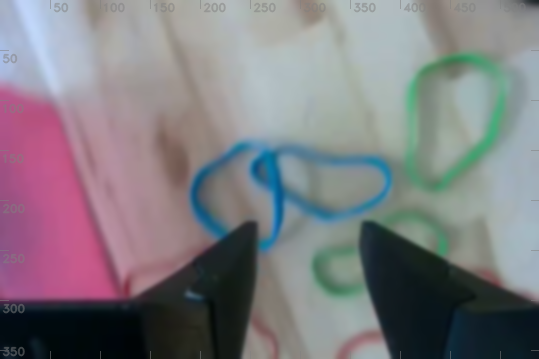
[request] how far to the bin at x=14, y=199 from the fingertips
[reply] The gap between the jaw tips and the bin at x=14, y=199 is about 15.5 centimetres.
